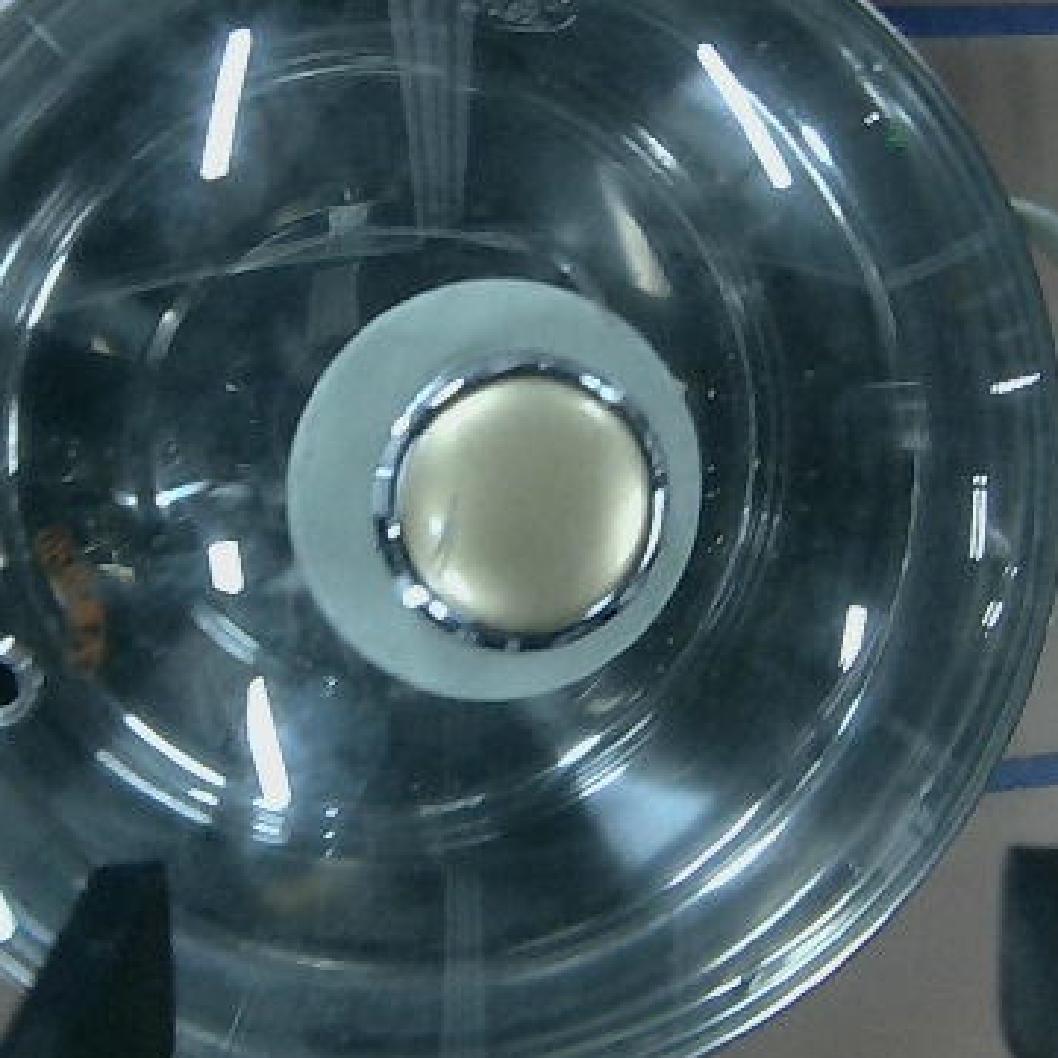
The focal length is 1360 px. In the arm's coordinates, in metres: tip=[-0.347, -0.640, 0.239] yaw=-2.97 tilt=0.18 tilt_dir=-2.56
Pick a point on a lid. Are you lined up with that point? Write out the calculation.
Lid: pixel (433, 436)
Where the gripper would land: (379, 570)
Gap right in the picture ≈ -0.010 m, after correcting for the viewing angle (in raw pixels, the point is right of the landing spot)
Gap up in the picture ≈ 0.052 m
Picture right, in the arm's axes = (cos(yaw), sin(yaw)) = (cos(-2.97), sin(-2.97)) = (-0.985, -0.171)
Picture up, in the arm's axes = (-sin(yaw), cos(yaw)) = (0.171, -0.985)
Move = gap right * picture right + gap up * picture up = -0.010 * (-0.985, -0.171) + 0.052 * (0.171, -0.985) = (0.019, -0.050) m
Target = tip + move = (-0.347, -0.640) + (0.019, -0.050) = (-0.328, -0.690) m
Length of the move = sqrt(0.019^2 + (-0.050)^2) = 0.053 m
Lined up (within 0.02 m)? 0.053 >= 0.02, so no
